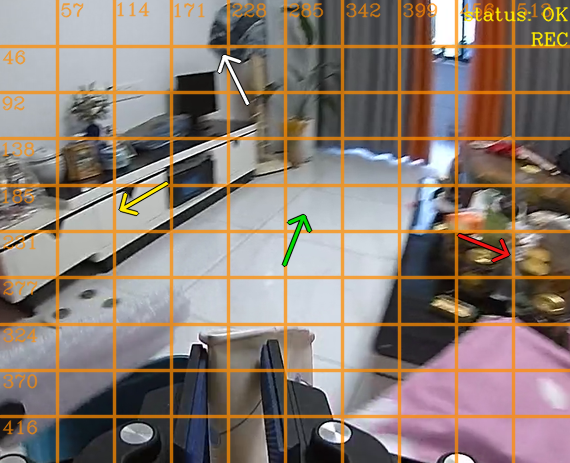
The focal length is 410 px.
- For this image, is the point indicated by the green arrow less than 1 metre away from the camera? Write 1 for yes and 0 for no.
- 0
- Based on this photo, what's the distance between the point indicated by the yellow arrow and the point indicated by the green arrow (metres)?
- 1.10 metres
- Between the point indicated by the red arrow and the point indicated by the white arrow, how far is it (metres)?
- 2.76 metres
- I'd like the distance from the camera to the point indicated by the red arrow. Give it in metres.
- 0.95 metres
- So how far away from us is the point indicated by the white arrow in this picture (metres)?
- 3.06 metres
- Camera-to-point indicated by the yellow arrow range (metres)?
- 1.84 metres
